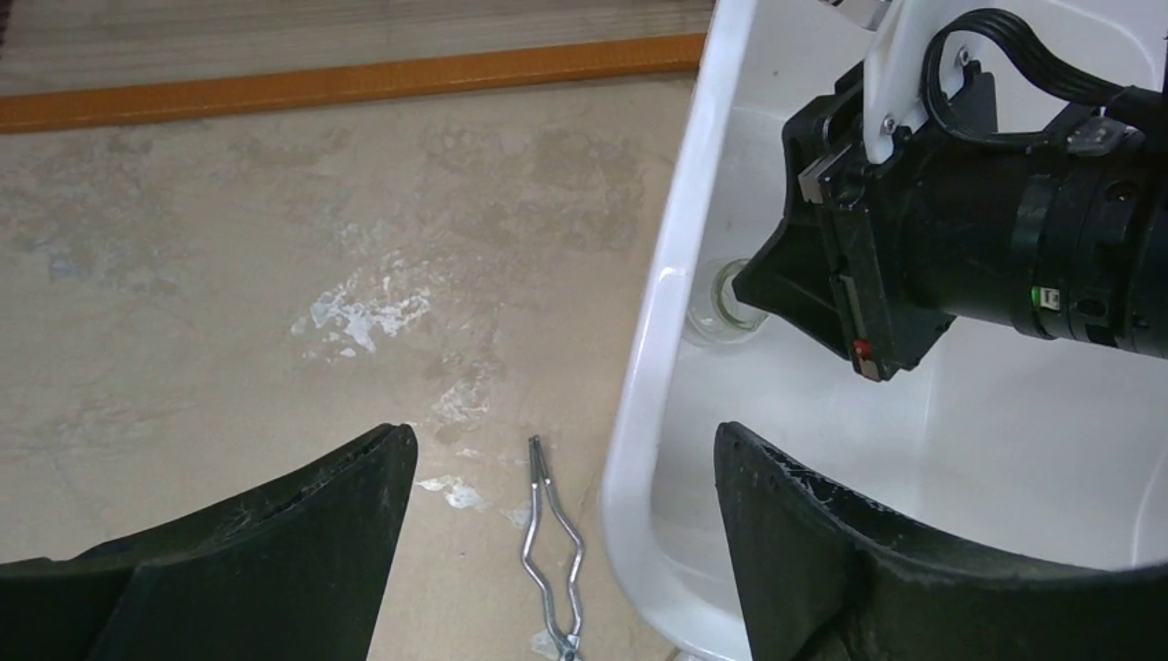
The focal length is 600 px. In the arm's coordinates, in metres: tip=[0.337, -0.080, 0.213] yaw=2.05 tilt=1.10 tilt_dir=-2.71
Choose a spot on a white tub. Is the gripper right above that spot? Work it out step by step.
White tub: pixel (1007, 441)
Where the gripper would land: (541, 465)
Gap right in the image ~ 0.256 m
Gap up in the image ~ 0.013 m
Image right, in the arm's axes = (cos(yaw), sin(yaw)) = (cos(2.05), sin(2.05)) = (-0.461, 0.887)
Image up, in the arm's axes = (-sin(yaw), cos(yaw)) = (-0.887, -0.461)
Move = gap right * image right + gap up * image up = 0.256 * (-0.461, 0.887) + 0.013 * (-0.887, -0.461) = (-0.130, 0.221) m
New position = tip + move = (0.337, -0.080) + (-0.130, 0.221) = (0.207, 0.141) m
Length of the move = sqrt((-0.130)**2 + 0.221**2) = 0.256 m
Lined up (within 0.02 m)? 0.256 >= 0.02, so no
